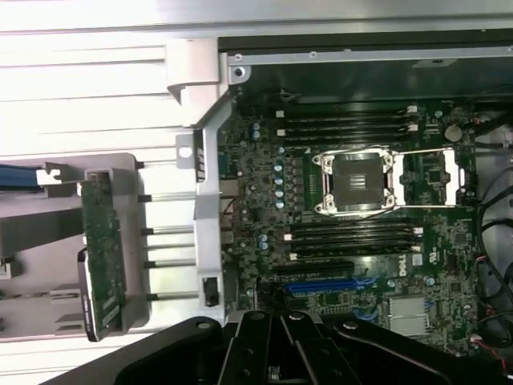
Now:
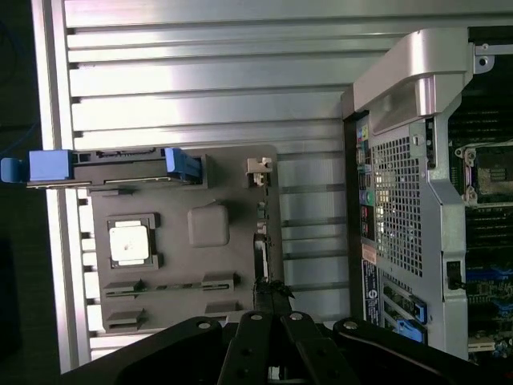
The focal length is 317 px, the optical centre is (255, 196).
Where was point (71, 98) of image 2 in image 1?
out of view
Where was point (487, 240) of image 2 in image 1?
[348, 249]
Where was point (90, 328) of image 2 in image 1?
out of view
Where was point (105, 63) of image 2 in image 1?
out of view
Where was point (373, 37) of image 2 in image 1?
hidden
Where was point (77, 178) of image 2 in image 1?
out of view
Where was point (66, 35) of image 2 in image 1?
out of view
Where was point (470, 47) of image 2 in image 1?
[222, 58]
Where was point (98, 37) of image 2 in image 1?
out of view
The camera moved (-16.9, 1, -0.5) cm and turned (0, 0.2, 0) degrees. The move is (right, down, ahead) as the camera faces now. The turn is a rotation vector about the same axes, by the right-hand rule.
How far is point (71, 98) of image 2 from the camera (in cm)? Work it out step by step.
In image 1: out of view, so can't triangulate
Estimated depth ≈ 37.1 cm
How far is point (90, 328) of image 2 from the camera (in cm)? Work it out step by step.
In image 1: out of view, so can't triangulate
Estimated depth ≈ 37.7 cm
